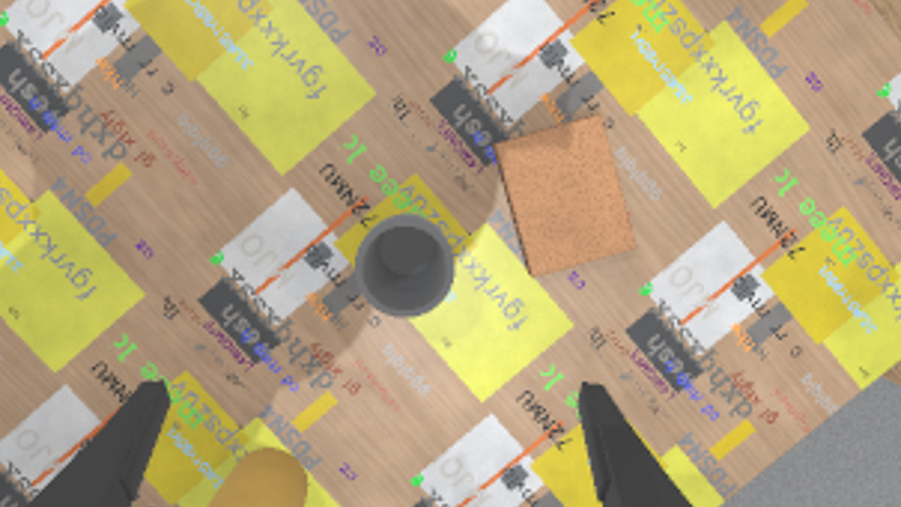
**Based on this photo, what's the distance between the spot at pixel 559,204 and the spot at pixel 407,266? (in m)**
0.09

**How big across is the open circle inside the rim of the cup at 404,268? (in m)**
0.04

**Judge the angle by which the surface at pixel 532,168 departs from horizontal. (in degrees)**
0

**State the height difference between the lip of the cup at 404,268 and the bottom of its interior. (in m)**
0.06

